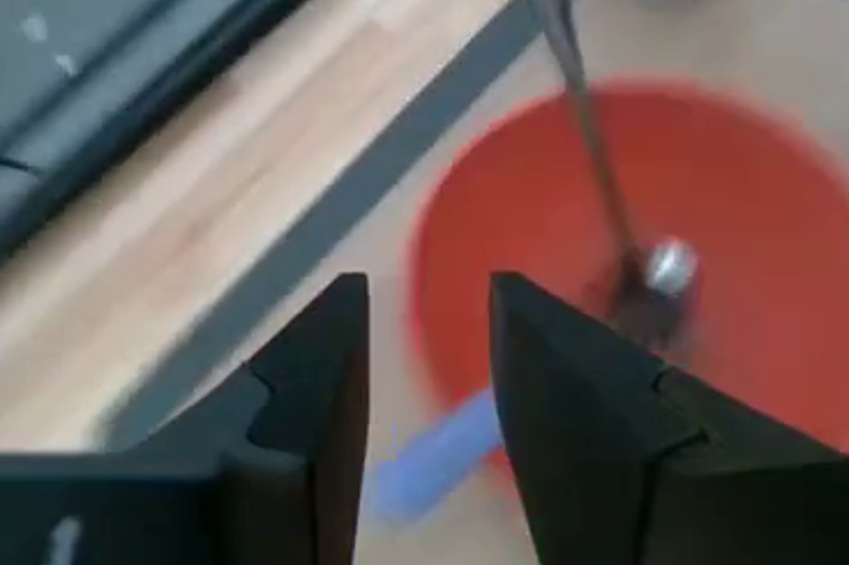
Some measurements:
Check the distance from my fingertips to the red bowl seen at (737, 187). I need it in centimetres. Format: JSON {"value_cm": 21.6}
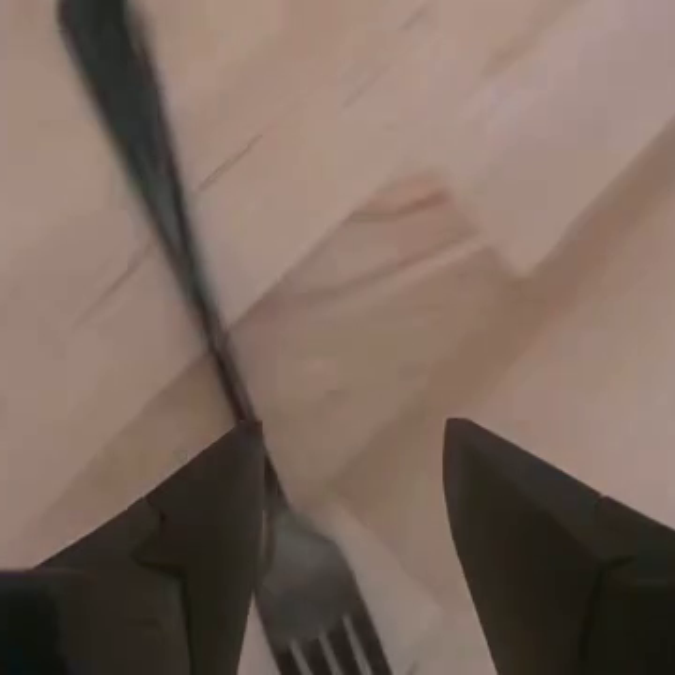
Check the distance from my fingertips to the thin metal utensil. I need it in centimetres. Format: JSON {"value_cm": 7.0}
